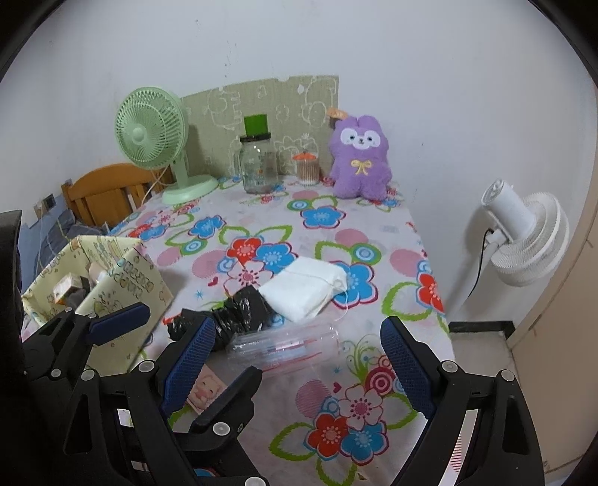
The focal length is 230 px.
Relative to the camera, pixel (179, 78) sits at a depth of 46.9 cm.
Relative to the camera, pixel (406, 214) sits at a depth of 42.0 cm.
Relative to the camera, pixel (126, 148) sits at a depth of 40.6 cm.
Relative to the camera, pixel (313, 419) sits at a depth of 15.9 cm.
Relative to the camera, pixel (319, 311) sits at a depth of 25.2 cm.
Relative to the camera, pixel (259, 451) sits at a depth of 13.6 cm.
